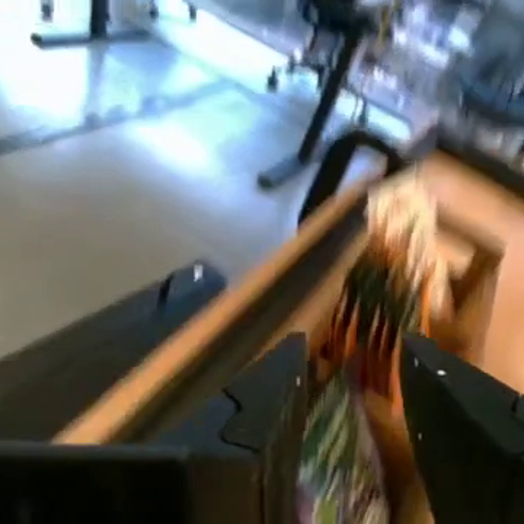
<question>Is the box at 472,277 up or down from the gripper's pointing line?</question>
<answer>Down</answer>
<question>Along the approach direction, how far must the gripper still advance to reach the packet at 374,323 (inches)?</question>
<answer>3.3 in</answer>
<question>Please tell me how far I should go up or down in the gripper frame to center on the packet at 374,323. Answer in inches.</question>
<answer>Down by 1.4 in</answer>
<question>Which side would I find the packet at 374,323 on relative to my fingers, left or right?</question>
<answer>Right</answer>
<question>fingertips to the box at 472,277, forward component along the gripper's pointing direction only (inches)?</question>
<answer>7.4 in</answer>
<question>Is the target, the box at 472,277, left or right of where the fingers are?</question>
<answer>Right</answer>
